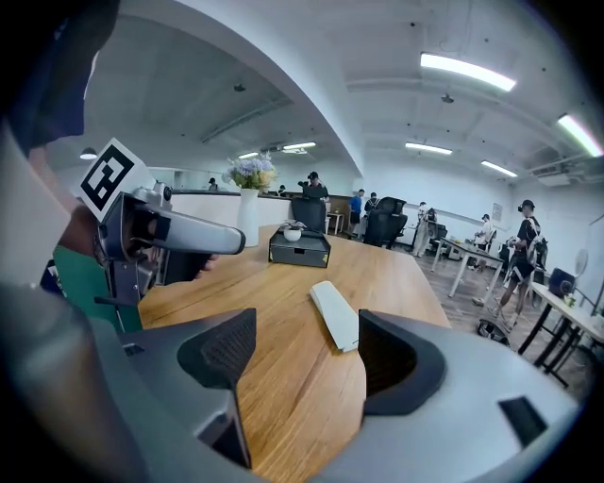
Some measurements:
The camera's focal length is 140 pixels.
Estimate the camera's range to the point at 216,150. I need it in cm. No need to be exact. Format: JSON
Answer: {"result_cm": 516}
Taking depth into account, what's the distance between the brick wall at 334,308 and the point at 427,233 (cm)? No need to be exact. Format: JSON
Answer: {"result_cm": null}
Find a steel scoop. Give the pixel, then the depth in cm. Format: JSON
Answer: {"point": null, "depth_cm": null}
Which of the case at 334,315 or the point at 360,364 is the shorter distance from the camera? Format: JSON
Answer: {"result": "point at 360,364"}
